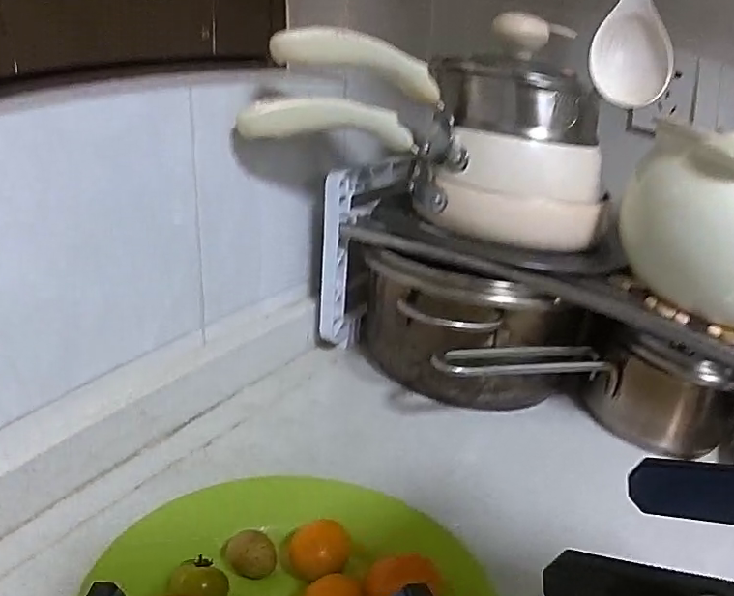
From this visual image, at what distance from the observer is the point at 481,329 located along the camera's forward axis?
1.418 feet

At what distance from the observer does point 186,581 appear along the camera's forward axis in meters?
0.256

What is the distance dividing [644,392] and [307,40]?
0.359 m

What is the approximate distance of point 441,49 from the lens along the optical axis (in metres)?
0.564

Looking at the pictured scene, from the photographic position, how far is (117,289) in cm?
36.5

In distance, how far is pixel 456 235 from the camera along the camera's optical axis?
1.549 ft

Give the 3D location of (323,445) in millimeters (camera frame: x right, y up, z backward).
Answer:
(-31, -107, -419)

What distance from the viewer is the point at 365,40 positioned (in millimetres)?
389

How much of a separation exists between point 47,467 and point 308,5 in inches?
18.02

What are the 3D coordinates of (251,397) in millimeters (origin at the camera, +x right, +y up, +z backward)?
(-93, -80, -469)

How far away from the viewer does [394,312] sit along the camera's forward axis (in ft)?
1.583

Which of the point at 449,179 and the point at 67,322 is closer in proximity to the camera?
the point at 67,322

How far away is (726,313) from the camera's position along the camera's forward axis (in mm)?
365

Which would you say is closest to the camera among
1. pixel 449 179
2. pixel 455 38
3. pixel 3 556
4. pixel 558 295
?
pixel 3 556

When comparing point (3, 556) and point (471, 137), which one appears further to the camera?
point (471, 137)

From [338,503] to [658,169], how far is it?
1.034ft

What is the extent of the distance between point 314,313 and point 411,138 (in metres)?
0.189

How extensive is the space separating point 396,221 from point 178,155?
0.615 ft

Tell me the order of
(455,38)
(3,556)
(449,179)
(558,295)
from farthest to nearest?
(455,38) > (449,179) > (558,295) > (3,556)

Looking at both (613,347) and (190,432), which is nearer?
(190,432)

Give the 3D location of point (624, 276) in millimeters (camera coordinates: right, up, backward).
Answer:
(200, 26, -435)

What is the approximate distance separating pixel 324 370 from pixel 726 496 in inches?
15.63

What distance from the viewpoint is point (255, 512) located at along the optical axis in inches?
12.90
